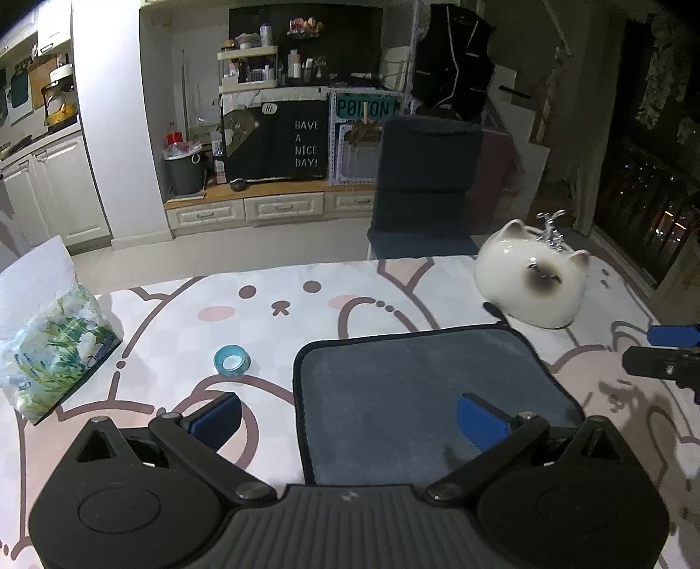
Query: How far away from the viewer does point <213, 233> sit? (Unit: m)
Result: It's 1.885 m away.
Query: what is distance between the towel at pixel <420, 394> and the bench at pixel <280, 324>
(Unit: m)
Result: roughly 0.185 m
Query: Camera distance of the cream ceramic cat-shaped bowl at pixel <532, 285>? (Unit: m)
Result: It's about 0.383 m away.
Query: Quick one: depth of the bench at pixel <280, 324>? (Unit: m)
Result: Estimated at 0.393 m.
